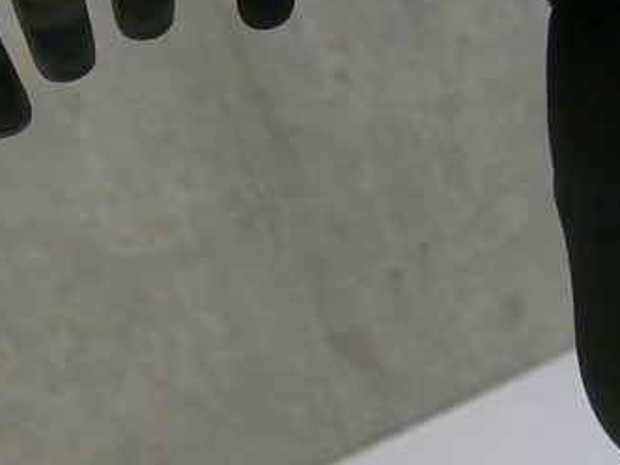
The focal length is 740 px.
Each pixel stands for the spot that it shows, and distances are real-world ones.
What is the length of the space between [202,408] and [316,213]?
0.21 meters

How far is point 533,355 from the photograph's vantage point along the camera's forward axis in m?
0.79

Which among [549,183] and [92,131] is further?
[549,183]

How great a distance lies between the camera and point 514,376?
0.78 m

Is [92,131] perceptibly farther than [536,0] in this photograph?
No

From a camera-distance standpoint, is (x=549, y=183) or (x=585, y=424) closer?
(x=585, y=424)

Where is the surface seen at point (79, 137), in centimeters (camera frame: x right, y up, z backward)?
(-20.2, 8.2, -64.7)

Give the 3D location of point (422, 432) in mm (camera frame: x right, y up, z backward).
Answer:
(113, -200, -721)

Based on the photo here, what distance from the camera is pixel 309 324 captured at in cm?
71.0

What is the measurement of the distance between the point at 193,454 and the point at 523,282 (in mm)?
387

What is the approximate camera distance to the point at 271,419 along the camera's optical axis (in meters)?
0.70

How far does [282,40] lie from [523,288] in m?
0.36

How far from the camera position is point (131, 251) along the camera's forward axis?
0.66m

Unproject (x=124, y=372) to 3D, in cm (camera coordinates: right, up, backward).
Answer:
(-16.9, -12.8, -65.5)

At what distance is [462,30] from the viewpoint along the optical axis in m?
0.76

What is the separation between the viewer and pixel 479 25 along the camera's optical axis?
0.77 meters

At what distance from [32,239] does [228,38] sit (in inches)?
9.99

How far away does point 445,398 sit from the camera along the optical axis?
2.475 feet

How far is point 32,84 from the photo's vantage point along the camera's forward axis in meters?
0.64

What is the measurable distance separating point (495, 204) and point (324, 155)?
19.3 cm

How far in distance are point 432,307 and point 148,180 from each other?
30.9cm
